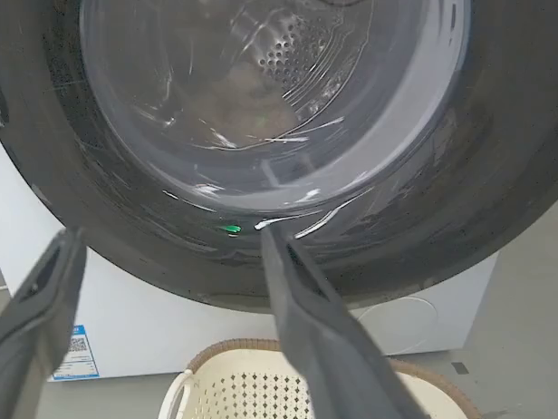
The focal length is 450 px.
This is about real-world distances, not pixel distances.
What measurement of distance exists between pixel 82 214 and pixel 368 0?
34.5cm

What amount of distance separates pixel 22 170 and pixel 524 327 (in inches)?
30.78

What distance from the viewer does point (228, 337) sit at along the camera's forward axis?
61.2 cm

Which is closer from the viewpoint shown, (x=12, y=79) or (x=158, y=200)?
(x=12, y=79)

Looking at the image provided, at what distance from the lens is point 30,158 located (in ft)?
1.278

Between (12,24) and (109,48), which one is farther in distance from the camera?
(109,48)

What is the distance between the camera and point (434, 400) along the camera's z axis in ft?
1.642

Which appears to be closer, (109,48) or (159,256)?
(109,48)

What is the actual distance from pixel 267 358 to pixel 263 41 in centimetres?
35.8

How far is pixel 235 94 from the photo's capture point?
0.468 metres

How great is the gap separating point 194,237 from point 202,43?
199mm

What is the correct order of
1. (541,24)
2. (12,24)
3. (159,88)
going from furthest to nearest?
(159,88) > (541,24) > (12,24)

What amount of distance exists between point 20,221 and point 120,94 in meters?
0.187

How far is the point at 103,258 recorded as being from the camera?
0.505 metres

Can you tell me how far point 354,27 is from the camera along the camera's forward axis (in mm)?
447

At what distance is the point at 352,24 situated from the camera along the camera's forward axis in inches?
17.54

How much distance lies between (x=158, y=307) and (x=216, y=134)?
0.241 metres

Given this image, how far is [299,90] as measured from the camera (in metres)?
0.476

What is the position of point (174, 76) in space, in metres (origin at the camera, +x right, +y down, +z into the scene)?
(-0.106, -0.136, 0.445)

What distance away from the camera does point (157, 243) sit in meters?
0.463

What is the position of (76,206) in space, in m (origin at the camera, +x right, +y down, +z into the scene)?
(-0.207, -0.003, 0.426)

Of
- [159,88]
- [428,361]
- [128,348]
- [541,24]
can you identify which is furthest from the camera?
[428,361]

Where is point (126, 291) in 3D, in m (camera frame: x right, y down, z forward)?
(-0.192, 0.106, 0.538)
